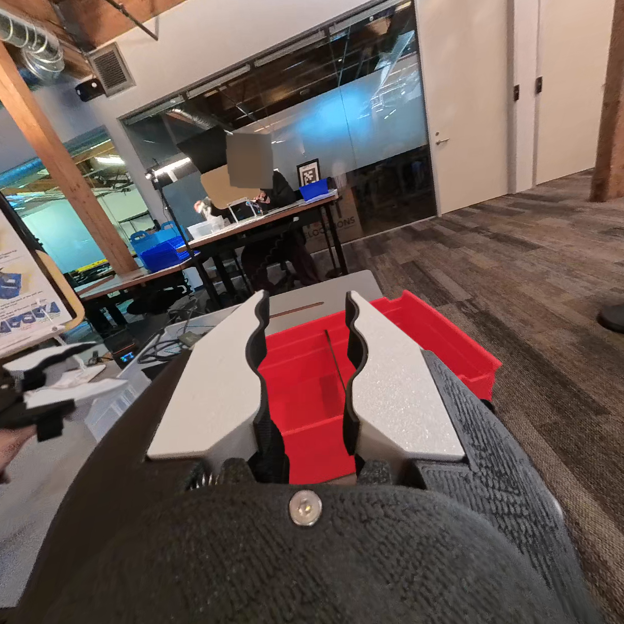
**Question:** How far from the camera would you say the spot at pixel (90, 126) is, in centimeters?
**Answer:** 350.9 cm

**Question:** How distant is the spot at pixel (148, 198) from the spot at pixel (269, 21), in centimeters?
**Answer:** 255.9 cm

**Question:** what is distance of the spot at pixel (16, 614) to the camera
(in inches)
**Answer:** 1.6 in

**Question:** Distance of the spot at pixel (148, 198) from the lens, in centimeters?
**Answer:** 387.9 cm

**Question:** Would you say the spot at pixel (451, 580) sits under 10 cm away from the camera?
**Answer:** yep

